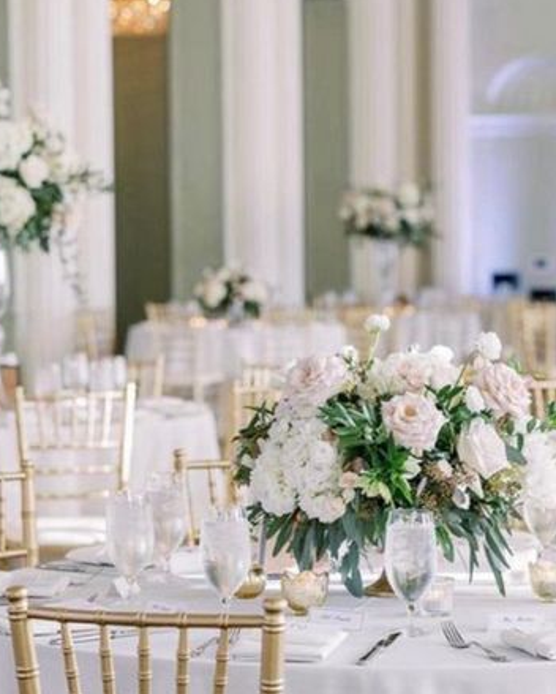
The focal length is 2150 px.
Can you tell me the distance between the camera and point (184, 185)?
15.4m

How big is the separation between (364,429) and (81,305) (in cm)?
905

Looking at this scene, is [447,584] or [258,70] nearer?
[447,584]

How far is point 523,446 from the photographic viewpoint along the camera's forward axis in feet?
13.1

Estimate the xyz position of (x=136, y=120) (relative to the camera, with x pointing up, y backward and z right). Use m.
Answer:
(1.80, -17.18, -1.13)

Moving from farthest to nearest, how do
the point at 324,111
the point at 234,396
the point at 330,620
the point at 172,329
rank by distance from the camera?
1. the point at 324,111
2. the point at 172,329
3. the point at 234,396
4. the point at 330,620

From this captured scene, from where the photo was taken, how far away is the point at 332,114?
59.1ft

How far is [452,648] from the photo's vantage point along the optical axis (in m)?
3.61

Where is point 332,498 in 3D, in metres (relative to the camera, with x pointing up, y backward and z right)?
(-0.27, -3.85, 0.10)

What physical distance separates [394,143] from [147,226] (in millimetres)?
2304

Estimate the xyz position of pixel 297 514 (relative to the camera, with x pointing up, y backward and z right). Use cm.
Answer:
(-31, -394, 4)

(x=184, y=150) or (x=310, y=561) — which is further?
(x=184, y=150)

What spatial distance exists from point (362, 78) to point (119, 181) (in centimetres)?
219

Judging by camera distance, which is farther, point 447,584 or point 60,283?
point 60,283

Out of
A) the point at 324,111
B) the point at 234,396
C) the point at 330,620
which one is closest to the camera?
the point at 330,620

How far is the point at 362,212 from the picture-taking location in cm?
1569

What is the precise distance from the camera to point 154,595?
407 cm

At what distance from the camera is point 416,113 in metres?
18.5

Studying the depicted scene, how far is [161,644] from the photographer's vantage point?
12.0 feet

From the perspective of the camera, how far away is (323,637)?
363 centimetres

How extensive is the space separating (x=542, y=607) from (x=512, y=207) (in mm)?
14822

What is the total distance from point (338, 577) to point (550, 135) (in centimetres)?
1451

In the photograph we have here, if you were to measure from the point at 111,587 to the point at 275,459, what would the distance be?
1.53 feet
